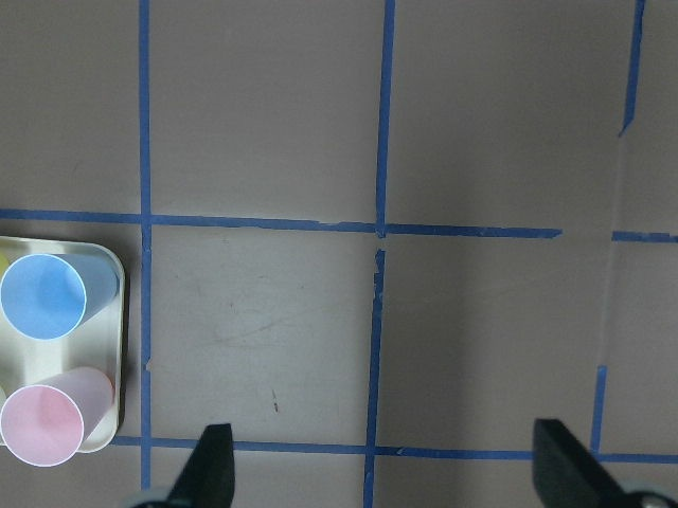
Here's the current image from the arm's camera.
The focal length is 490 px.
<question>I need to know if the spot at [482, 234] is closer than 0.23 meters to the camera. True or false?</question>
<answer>False</answer>
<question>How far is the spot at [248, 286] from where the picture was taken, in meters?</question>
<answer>About 0.510 meters</answer>
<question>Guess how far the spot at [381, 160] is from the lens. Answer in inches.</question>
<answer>About 19.5 inches</answer>
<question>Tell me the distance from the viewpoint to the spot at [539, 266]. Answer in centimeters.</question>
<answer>About 50.7 centimeters</answer>
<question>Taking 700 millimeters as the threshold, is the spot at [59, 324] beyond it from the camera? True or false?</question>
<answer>False</answer>
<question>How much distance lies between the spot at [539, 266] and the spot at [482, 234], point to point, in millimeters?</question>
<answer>About 68 millimeters</answer>
